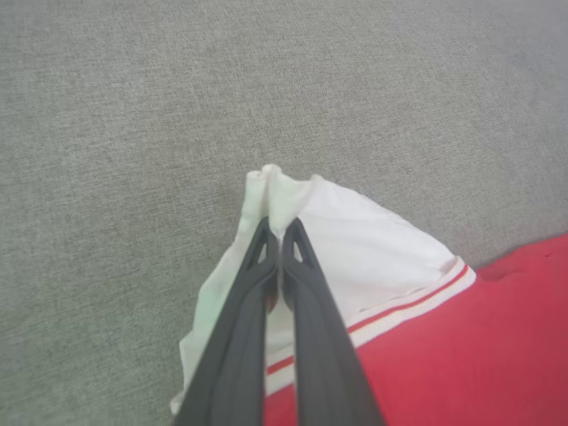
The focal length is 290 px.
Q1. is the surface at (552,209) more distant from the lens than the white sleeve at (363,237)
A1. Yes.

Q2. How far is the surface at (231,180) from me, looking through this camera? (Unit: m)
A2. That's 0.163 m.

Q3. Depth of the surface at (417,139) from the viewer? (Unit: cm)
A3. About 20.7 cm.

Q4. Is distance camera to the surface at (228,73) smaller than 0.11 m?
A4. No.

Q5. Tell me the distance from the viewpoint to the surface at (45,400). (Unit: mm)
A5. About 121 mm.

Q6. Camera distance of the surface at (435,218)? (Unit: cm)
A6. Estimated at 19.6 cm.

